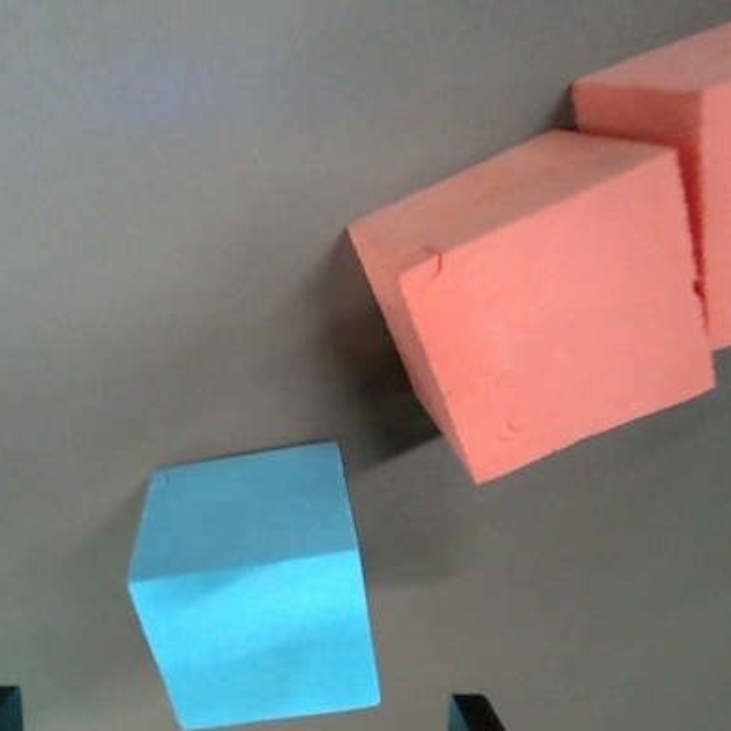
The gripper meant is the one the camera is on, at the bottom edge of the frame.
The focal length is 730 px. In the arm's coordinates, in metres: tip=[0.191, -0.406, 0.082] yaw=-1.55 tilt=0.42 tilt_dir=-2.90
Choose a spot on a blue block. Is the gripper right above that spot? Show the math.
Blue block: at (245, 586)
Where the gripper would land: (230, 627)
Error right in the picture ≈ 0.004 m
Error up in the picture ≈ 0.014 m
Picture right, in the arm's axes = (cos(yaw), sin(yaw)) = (cos(-1.55), sin(-1.55)) = (0.021, -1.000)
Picture up, in the arm's axes = (-sin(yaw), cos(yaw)) = (1.000, 0.021)
Move = error right * picture right + error up * picture up = 0.004 * (0.021, -1.000) + 0.014 * (1.000, 0.021) = (0.014, -0.004) m
New position = tip + move = (0.191, -0.406) + (0.014, -0.004) = (0.205, -0.410) m
Length of the move = sqrt(0.014^2 + (-0.004)^2) = 0.015 m
Lined up (within 0.02 m)? 0.015 < 0.02, so yes
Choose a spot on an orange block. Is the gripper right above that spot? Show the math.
Orange block: at (530, 278)
Where the gripper would land: (230, 627)
Error right in the picture ≈ 0.069 m
Error up in the picture ≈ 0.092 m
Picture right, in the arm's axes = (cos(yaw), sin(yaw)) = (cos(-1.55), sin(-1.55)) = (0.021, -1.000)
Picture up, in the arm's axes = (-sin(yaw), cos(yaw)) = (1.000, 0.021)
Move = error right * picture right + error up * picture up = 0.069 * (0.021, -1.000) + 0.092 * (1.000, 0.021) = (0.093, -0.067) m
New position = tip + move = (0.191, -0.406) + (0.093, -0.067) = (0.284, -0.473) m
Length of the move = sqrt(0.093^2 + (-0.067)^2) = 0.115 m
Lined up (within 0.02 m)? 0.115 >= 0.02, so no
